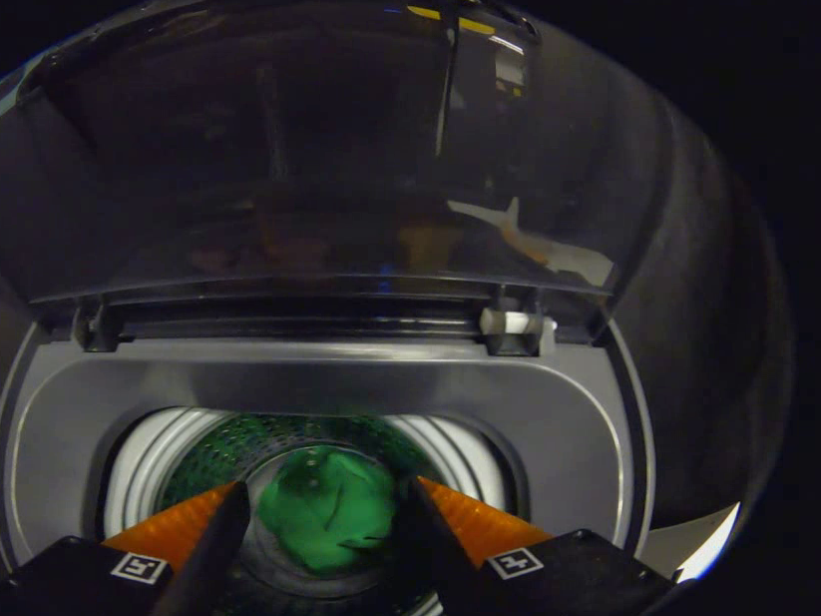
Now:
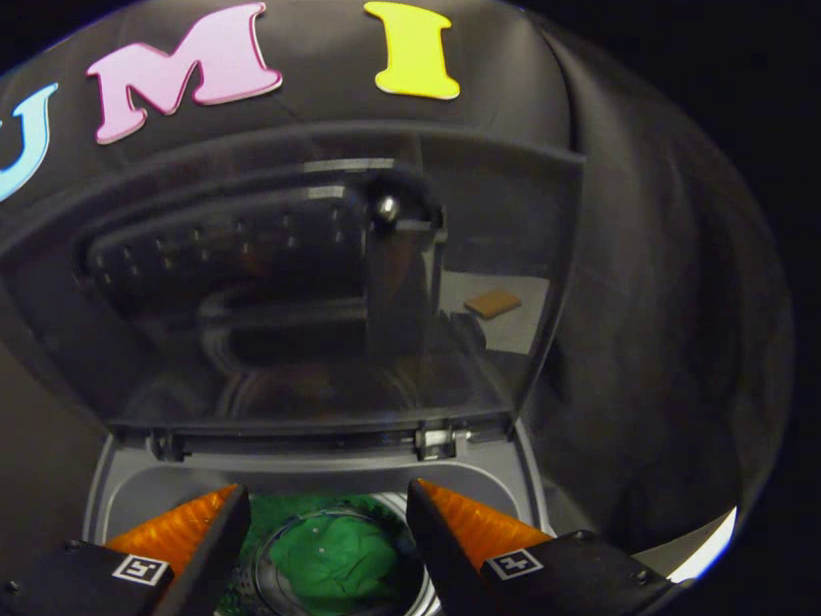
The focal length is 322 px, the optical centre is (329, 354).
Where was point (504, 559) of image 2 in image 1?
on the gripper
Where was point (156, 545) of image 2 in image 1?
on the gripper
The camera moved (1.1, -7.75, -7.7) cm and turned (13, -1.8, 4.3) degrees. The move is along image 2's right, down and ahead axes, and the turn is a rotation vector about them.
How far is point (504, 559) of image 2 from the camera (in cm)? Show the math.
In image 1: it moves with the camera, so can't triangulate
Depth by eye ≈ 6.5 cm
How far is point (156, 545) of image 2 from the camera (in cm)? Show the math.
In image 1: it moves with the camera, so can't triangulate
Depth by eye ≈ 8.1 cm
